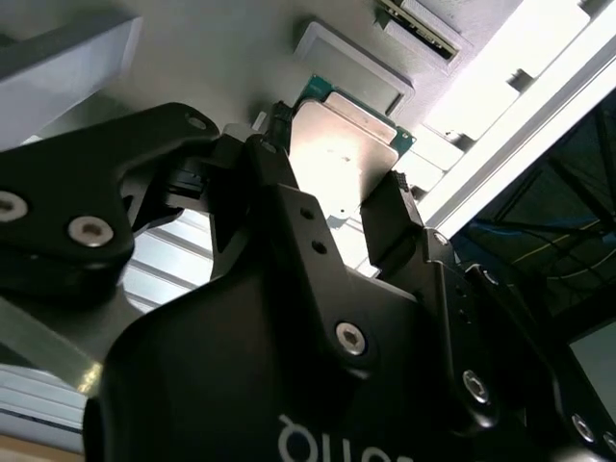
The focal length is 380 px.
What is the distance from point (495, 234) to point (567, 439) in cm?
128.4

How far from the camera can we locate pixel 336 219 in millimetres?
173

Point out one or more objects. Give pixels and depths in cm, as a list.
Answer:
- cpu (344, 159): 15.0 cm

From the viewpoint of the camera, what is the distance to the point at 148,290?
0.994 ft

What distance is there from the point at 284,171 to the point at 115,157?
1.71 inches

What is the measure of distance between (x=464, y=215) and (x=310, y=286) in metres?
0.196

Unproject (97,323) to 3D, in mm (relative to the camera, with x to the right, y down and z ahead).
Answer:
(-35, 16, 64)

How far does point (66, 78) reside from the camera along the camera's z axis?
0.450ft

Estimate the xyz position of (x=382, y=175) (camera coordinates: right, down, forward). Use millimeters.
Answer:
(31, -22, 154)

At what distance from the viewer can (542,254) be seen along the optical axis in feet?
4.242

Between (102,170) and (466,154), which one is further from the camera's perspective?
(466,154)

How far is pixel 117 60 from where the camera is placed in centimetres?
17.7

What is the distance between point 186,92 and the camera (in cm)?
19.5

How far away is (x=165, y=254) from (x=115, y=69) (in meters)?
0.136

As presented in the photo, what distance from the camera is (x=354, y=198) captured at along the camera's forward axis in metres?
0.161

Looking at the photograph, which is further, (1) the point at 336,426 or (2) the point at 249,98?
(2) the point at 249,98

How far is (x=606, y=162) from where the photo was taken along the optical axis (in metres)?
0.830

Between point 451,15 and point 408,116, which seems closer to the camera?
point 451,15
